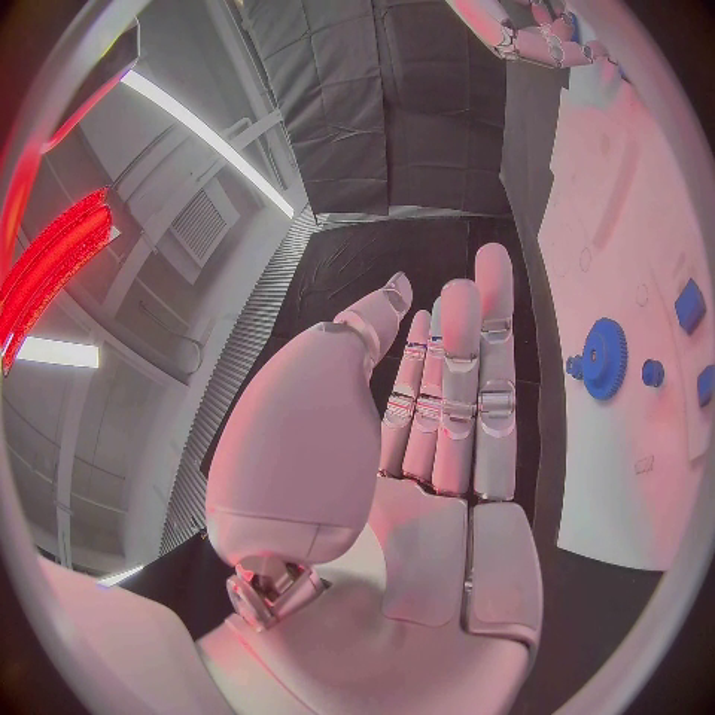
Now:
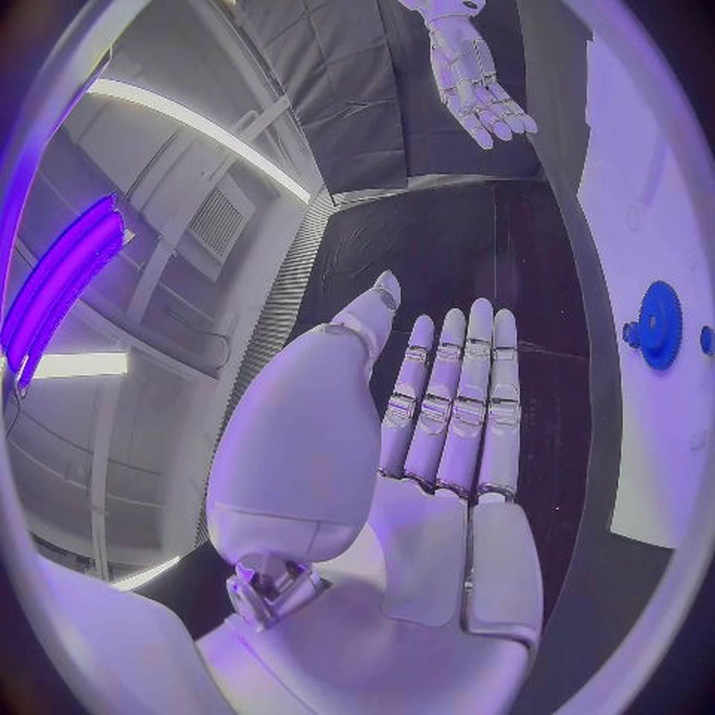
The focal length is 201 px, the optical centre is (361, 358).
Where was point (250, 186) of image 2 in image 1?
[236, 194]
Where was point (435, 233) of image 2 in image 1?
[410, 262]
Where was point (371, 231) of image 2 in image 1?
[349, 254]
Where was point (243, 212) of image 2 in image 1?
[227, 218]
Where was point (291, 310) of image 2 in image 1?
[266, 323]
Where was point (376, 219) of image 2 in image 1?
[355, 243]
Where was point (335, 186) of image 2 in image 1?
[319, 206]
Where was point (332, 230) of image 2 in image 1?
[313, 248]
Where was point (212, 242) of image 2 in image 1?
[193, 244]
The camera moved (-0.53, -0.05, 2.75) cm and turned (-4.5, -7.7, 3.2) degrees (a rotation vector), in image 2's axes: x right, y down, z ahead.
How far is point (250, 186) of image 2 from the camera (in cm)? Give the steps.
Same point in image 1: (236, 194)
Lens distortion: too large to triangulate
Estimated depth ≈ 147.6 cm
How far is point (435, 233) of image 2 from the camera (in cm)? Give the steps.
Same point in image 1: (410, 262)
Lens distortion: too large to triangulate
Estimated depth ≈ 87.3 cm
